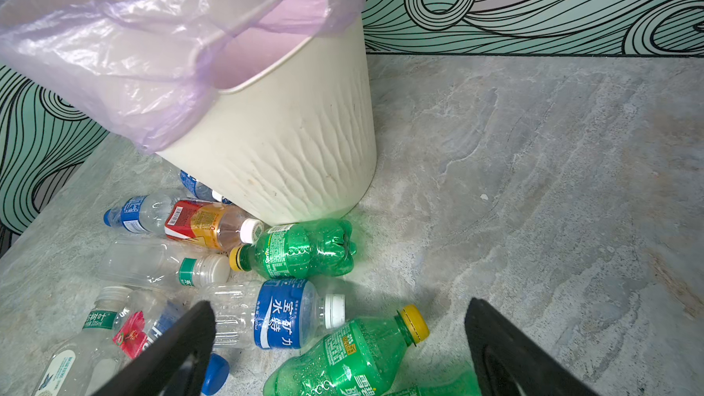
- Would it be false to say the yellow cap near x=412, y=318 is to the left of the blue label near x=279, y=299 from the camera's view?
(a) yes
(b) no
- (a) yes
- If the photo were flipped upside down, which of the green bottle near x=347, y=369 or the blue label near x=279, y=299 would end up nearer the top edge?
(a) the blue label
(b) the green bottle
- (b) the green bottle
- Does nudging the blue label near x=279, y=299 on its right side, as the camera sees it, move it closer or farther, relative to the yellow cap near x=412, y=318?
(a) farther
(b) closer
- (a) farther
